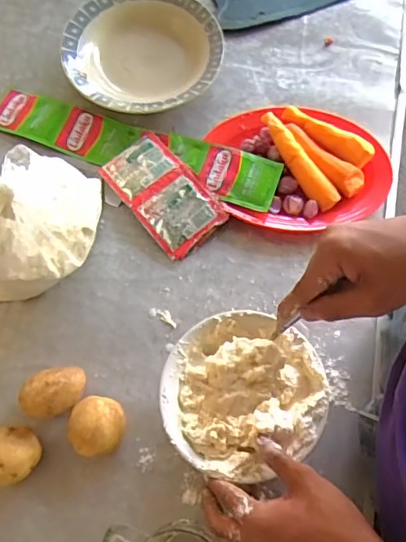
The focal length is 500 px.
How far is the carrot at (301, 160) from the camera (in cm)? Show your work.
Edges: (262, 118), (333, 207)
Physical size ≈ 13.5 cm
Apparent size = √((333 − 262)² + (207 − 118)²) = 114 px
Depth = focal length × physical size ÷ apparent size = 500 × 13.5 ÷ 114 = 59.2 cm
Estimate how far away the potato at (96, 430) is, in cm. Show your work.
Edges: (94, 395), (94, 457)
Physical size ≈ 6.1 cm
Apparent size = 457 − 395 = 62 px
Depth = focal length × physical size ÷ apparent size = 500 × 6.1 ÷ 62 = 49.2 cm
